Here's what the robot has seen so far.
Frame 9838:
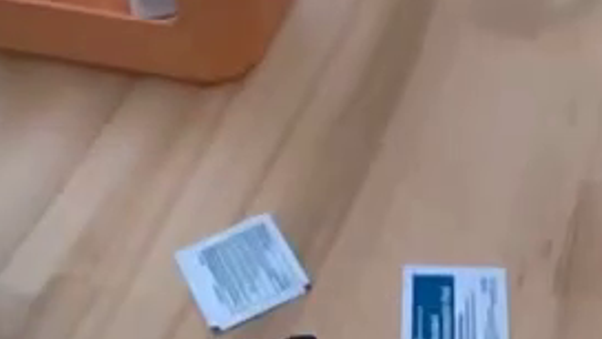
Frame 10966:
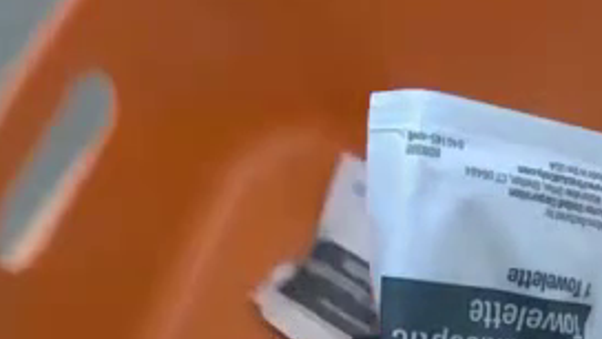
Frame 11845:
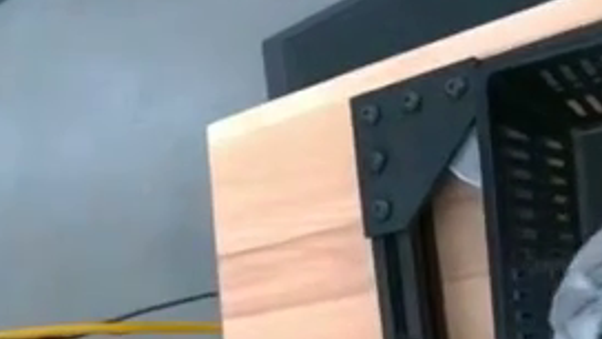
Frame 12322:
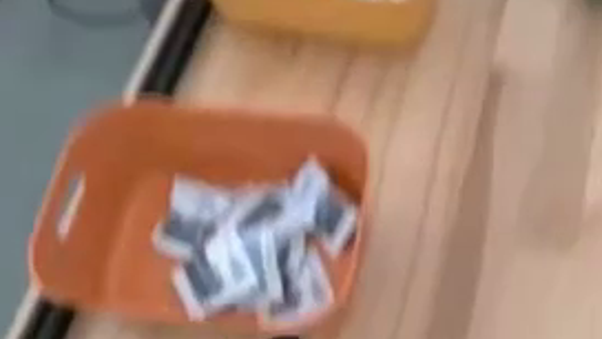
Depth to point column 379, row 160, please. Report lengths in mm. Point column 379, row 160 sits about 560 mm away.
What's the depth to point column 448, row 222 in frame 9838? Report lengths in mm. That's 355 mm.
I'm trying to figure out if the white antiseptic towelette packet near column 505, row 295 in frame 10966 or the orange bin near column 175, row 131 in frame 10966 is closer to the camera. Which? It's the white antiseptic towelette packet.
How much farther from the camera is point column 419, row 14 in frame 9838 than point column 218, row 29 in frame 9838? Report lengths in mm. Something like 66 mm.
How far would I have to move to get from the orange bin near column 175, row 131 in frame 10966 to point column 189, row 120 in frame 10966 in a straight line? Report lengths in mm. ~5 mm
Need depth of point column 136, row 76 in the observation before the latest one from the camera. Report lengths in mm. 1866 mm from the camera.
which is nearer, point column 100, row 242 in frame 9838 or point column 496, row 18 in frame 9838 Point column 100, row 242 in frame 9838, it seems.
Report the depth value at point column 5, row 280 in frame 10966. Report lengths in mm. 153 mm, roughly.
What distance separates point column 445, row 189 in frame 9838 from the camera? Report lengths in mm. Somewhere near 368 mm.
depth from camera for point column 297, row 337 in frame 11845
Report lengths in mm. Estimated at 338 mm.
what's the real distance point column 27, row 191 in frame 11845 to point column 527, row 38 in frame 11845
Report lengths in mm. Approximately 2003 mm.
